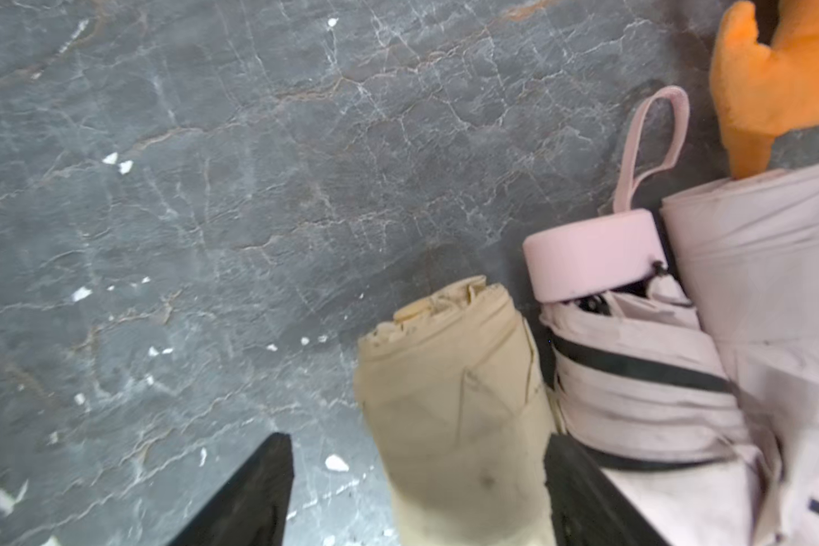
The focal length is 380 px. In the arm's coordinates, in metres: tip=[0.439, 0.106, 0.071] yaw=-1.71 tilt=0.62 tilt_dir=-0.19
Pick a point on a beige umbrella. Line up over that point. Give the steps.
Beige umbrella: pixel (458, 423)
Going straight down, the gripper lands at: (441, 438)
Gap right in the image ≈ 0.005 m
Gap up in the image ≈ 0.004 m
Image right, in the arm's axes = (cos(yaw), sin(yaw)) = (cos(-1.71), sin(-1.71)) = (-0.139, -0.990)
Image up, in the arm's axes = (-sin(yaw), cos(yaw)) = (0.990, -0.139)
Move = gap right × image right + gap up × image up = 0.005 × (-0.139, -0.990) + 0.004 × (0.990, -0.139) = (0.003, -0.006) m
New position = tip + move = (0.439, 0.106) + (0.003, -0.006) = (0.442, 0.100) m
Length of the move = √(0.003² + (-0.006)²) = 0.007 m
Lined up already (within 0.02 m)? 0.007 < 0.02, so yes
